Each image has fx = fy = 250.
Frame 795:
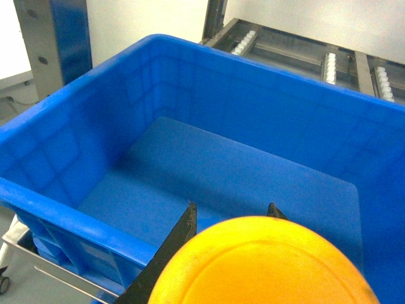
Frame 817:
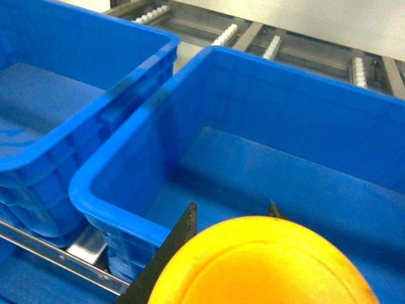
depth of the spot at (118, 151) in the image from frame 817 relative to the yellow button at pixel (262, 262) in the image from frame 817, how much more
16.2 cm
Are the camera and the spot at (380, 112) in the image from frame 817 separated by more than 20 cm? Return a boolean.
true
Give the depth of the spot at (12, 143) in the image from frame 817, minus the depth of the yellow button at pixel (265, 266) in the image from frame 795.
36.4 cm
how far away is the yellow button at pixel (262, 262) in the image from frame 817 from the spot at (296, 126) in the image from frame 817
40.0 cm
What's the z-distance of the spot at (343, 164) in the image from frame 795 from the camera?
42.3 cm
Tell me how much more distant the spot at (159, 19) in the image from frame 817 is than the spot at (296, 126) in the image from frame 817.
50.8 cm
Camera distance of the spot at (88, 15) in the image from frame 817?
43.2 cm
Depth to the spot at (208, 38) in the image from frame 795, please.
82.0 cm
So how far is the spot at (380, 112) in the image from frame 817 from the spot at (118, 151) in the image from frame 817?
36.4 cm
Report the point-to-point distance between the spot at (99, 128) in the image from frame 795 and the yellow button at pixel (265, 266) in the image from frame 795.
32.6 cm
